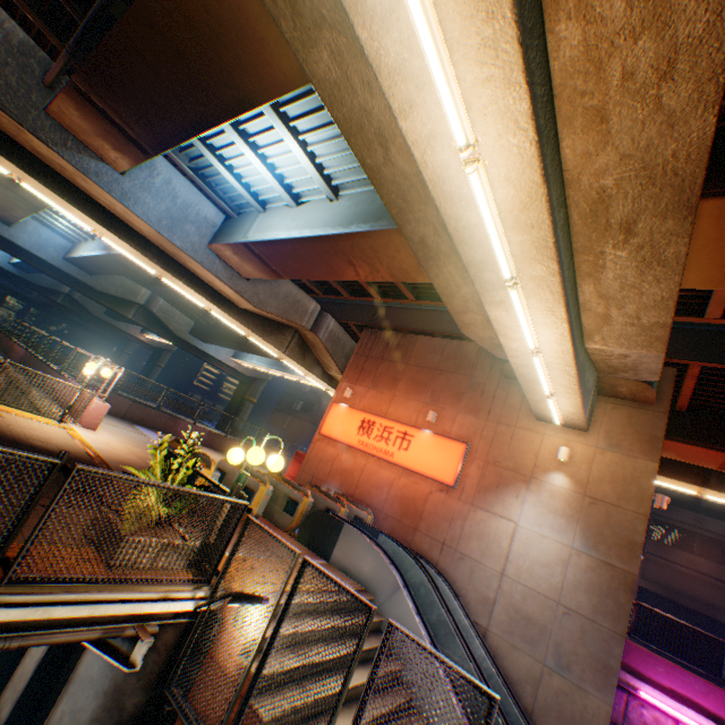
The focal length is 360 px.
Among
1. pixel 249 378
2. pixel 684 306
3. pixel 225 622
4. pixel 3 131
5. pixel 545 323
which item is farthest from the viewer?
pixel 249 378

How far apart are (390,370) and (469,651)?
1023 centimetres

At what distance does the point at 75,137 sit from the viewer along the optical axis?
1050 cm

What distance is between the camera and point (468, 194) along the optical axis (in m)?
4.90

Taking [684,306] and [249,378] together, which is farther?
[249,378]

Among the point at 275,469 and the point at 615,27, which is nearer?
the point at 615,27

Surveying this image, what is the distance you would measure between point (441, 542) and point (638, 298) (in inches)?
371

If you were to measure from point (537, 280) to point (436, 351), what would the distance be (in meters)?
9.76

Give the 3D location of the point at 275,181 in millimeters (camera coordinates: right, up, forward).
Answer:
(-2577, 5374, 10781)

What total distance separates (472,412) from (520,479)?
282 cm

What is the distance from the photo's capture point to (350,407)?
646 inches

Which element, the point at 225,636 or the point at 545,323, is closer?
the point at 225,636

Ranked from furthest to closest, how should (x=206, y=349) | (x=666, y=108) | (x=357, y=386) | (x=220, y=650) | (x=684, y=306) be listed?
(x=206, y=349) → (x=357, y=386) → (x=684, y=306) → (x=220, y=650) → (x=666, y=108)

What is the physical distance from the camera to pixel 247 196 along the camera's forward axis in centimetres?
1211

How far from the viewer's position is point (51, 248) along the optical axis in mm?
27047

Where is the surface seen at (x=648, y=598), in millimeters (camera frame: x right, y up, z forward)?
(22007, -18172, 27891)

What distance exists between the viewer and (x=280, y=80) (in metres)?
6.21

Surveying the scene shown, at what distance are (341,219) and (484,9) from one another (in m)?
7.07

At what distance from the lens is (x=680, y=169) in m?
4.15

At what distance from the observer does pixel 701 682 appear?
10688 millimetres

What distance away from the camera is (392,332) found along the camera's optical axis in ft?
57.2

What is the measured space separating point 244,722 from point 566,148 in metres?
8.07

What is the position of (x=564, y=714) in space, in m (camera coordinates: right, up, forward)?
(4.95, -8.60, 8.87)
